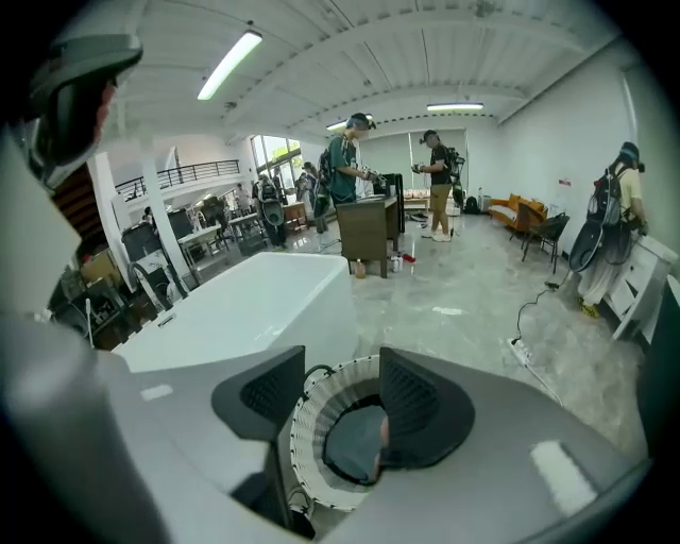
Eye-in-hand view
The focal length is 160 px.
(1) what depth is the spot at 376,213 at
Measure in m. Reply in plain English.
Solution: The distance between the lens and the spot at 376,213 is 1.34 m.
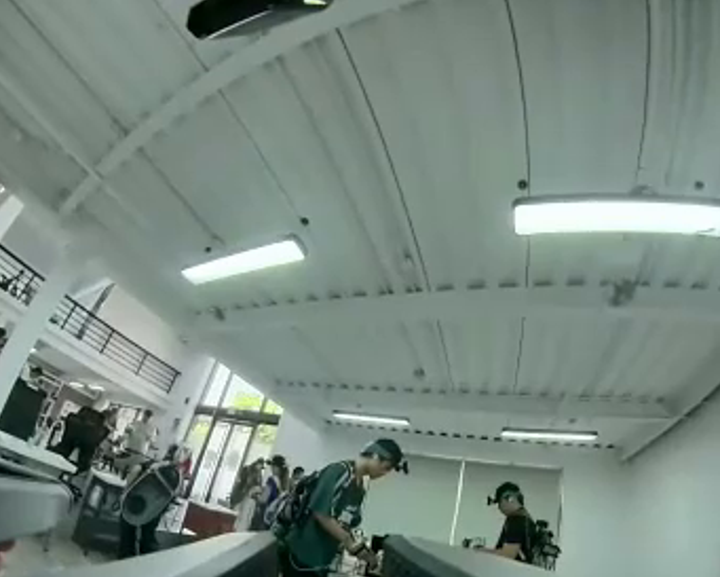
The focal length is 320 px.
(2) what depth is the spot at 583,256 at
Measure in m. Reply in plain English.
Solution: The distance between the lens and the spot at 583,256 is 1.91 m.
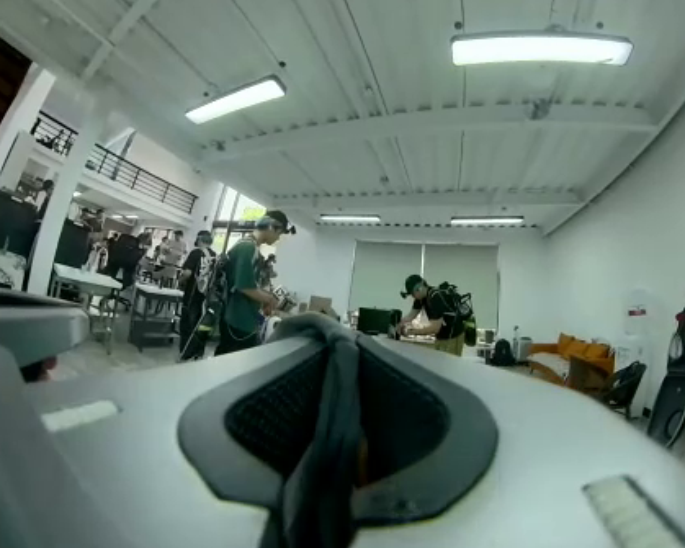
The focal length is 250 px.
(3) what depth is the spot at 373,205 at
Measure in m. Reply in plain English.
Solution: The distance between the lens and the spot at 373,205 is 3.95 m.
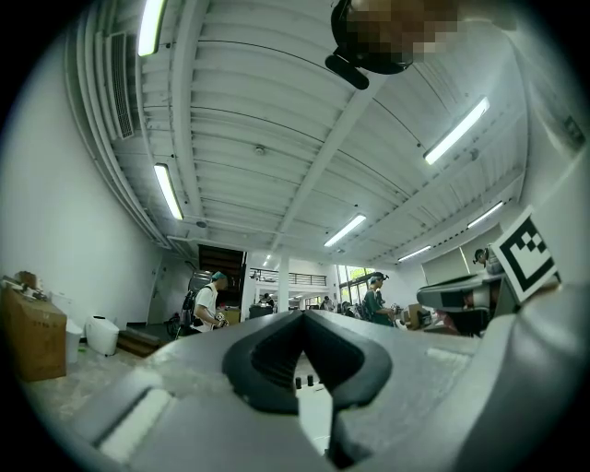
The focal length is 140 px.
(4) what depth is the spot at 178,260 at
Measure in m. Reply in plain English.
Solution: The distance between the lens and the spot at 178,260 is 3.69 m.
